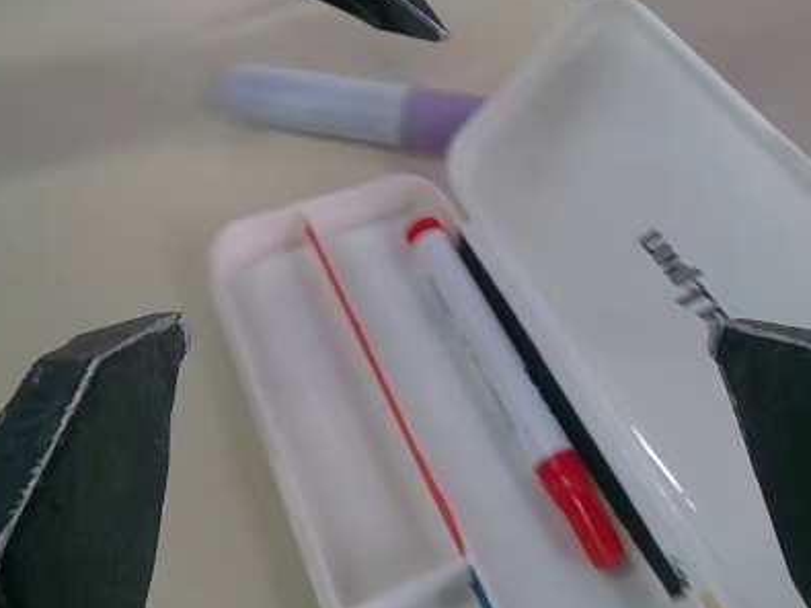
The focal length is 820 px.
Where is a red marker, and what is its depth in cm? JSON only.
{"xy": [557, 467], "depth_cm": 23.0}
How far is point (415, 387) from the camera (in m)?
0.256
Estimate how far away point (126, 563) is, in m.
0.079
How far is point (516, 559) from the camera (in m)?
0.224
